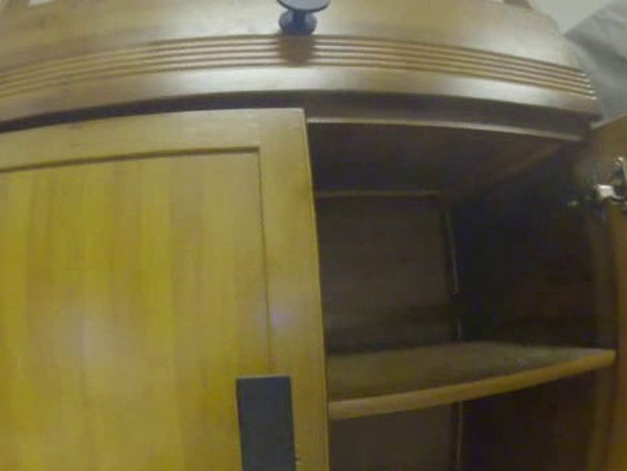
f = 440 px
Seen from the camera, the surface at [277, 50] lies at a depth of 31.9 cm.
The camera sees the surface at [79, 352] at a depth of 24.7 cm.
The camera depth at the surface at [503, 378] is 30.4 cm.
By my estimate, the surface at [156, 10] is 31.5 cm from the camera.
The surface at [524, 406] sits 47.3 cm from the camera.
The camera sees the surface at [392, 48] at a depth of 33.7 cm.
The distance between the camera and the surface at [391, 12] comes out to 35.1 cm.
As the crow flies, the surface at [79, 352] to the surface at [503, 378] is 31.7 cm.
